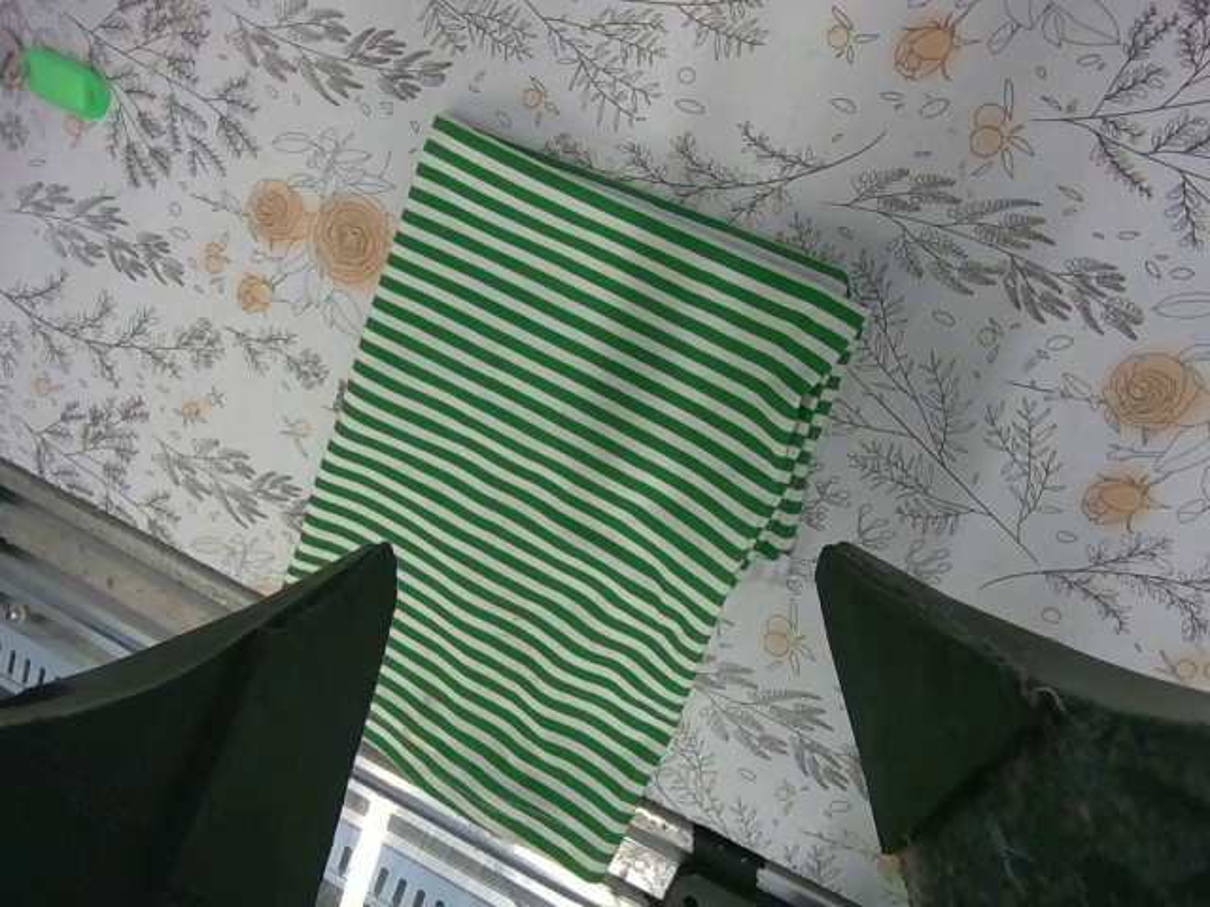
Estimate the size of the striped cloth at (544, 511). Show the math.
Real size: about 27.5 cm
Endpoints: (437, 797), (662, 202)
Size in pixels = sqrt((662 - 437)^2 + (797 - 202)^2) = 636 px
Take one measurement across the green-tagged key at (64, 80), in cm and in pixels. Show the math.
Real size: about 2.3 cm
Endpoints: (54, 103), (75, 60)
Size in pixels = sqrt((75 - 54)^2 + (103 - 60)^2) = 48 px
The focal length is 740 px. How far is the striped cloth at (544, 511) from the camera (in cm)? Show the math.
Depth = focal length * real size / size in pixels = 740 * 27.5 / 636 = 32.0 cm
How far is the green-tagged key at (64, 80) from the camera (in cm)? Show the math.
Depth = focal length * real size / size in pixels = 740 * 2.3 / 48 = 35.5 cm
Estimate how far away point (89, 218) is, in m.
0.360
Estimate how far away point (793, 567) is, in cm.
29.7
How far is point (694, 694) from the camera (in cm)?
31.7
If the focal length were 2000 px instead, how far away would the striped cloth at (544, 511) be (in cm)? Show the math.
Depth = focal length * real size / size in pixels = 2000 * 27.5 / 636 = 86.5 cm
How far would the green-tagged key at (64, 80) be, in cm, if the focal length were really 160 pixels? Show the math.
Depth = focal length * real size / size in pixels = 160 * 2.3 / 48 = 7.7 cm
